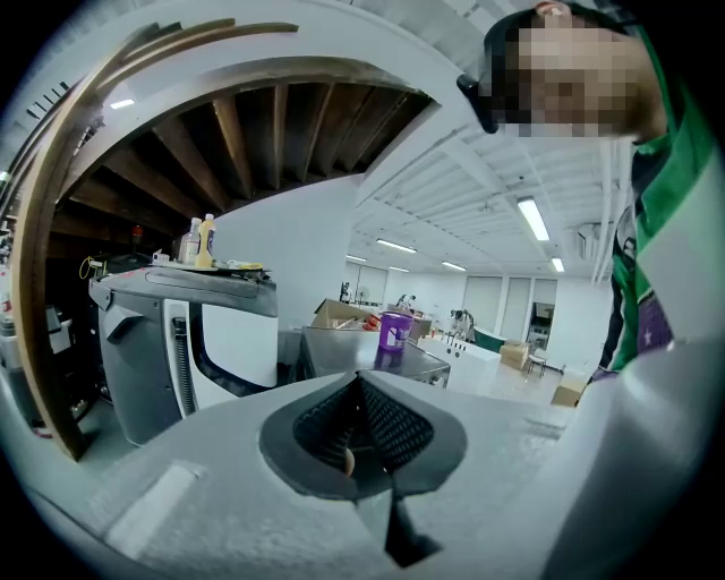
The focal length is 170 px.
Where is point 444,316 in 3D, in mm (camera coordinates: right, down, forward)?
(2989, 1064, 5507)

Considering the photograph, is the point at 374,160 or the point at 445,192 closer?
the point at 374,160

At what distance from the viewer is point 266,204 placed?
1524mm

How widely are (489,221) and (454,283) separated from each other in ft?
11.11

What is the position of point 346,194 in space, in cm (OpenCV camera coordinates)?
(-14.6, -109.2, 188.4)

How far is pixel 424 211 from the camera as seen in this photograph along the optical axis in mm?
2777

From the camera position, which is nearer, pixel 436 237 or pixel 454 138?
pixel 454 138

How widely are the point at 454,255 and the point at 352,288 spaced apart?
129.71 inches

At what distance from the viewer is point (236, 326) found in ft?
1.50

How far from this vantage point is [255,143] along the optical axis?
0.82 metres

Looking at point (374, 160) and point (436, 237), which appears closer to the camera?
point (374, 160)

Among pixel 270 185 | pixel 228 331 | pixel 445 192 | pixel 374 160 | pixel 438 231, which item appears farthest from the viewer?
pixel 438 231

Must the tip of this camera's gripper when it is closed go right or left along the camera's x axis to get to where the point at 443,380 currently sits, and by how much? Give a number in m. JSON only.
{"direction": "right", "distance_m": 0.371}

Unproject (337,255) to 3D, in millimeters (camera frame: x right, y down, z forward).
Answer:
(-245, -352, 1930)

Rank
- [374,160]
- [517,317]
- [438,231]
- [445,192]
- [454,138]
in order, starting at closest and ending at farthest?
[454,138] < [374,160] < [445,192] < [438,231] < [517,317]

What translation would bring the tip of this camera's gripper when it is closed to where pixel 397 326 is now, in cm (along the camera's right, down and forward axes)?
(17.5, 14.0, 67.4)

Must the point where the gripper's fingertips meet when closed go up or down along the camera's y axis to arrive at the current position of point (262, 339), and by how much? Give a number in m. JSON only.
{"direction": "down", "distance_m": 0.131}

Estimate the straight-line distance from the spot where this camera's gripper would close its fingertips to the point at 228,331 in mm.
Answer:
529

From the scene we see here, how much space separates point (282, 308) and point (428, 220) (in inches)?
116.68

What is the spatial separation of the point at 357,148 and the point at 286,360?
2.12m

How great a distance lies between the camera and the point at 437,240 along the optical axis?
12.590 ft

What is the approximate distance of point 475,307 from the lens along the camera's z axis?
5.12 m

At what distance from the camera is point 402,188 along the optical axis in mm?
2276

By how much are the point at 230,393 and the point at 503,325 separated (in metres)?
6.46

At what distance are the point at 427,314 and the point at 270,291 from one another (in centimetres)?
594.0

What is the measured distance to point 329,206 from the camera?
1815 mm

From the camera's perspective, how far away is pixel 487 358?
7.904 ft
